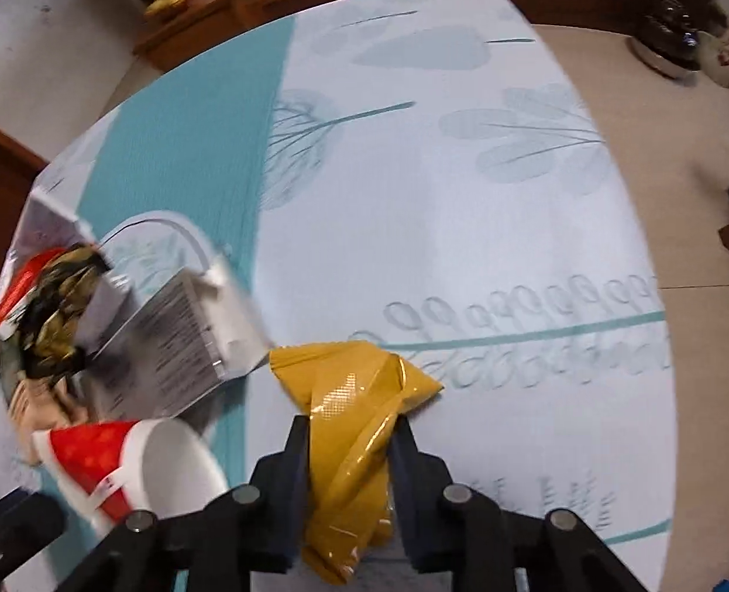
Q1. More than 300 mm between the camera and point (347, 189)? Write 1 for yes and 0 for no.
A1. 0

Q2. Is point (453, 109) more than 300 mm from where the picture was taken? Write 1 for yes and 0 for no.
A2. 0

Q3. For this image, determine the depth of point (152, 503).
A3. The depth is 89 mm.

